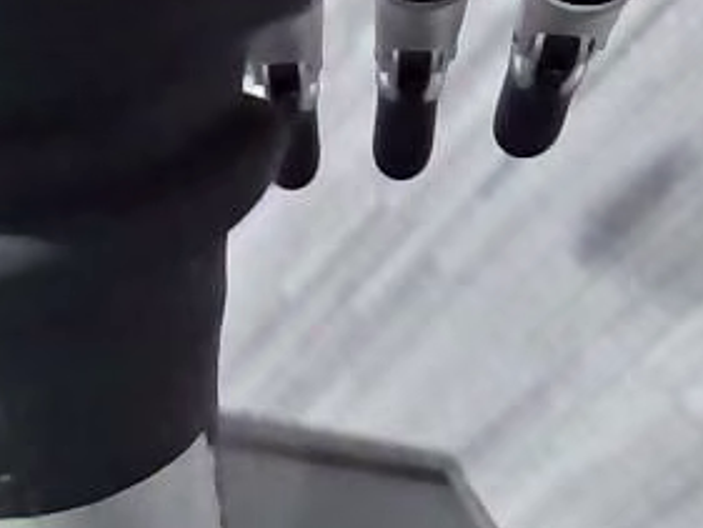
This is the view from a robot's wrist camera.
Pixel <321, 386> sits 0.829m from the camera.
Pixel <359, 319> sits 0.822m from the camera.
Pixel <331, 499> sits 0.317m from the camera.
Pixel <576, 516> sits 0.628m from the camera.
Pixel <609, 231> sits 0.685m from the camera.
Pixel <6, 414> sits 0.059m from the camera.
